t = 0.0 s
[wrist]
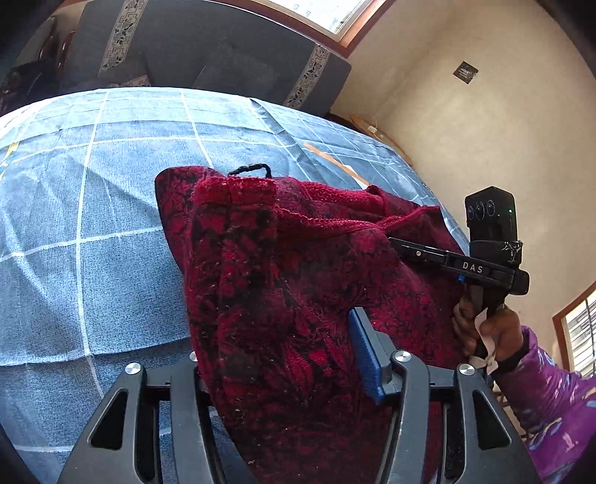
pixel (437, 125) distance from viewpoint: 1.37 metres
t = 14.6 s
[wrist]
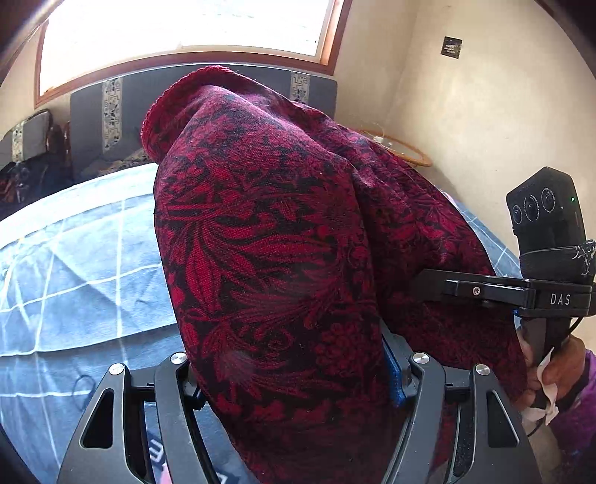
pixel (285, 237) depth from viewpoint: 0.08 metres
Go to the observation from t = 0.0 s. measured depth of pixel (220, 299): 0.07 metres
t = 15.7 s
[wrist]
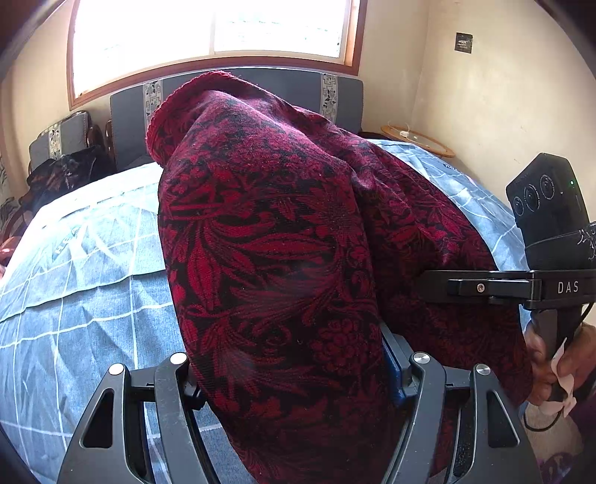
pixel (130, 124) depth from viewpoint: 0.85 metres
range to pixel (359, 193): 0.12 metres
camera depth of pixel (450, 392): 0.06 metres
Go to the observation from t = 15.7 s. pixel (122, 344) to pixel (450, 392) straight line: 0.25 metres
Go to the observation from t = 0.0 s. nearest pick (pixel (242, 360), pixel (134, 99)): pixel (242, 360)
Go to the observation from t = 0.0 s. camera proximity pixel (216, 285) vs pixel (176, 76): pixel (216, 285)
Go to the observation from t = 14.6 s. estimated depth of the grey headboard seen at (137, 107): 0.75 metres
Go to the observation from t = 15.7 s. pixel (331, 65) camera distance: 1.18 metres
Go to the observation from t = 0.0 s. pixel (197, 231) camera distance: 0.06 metres
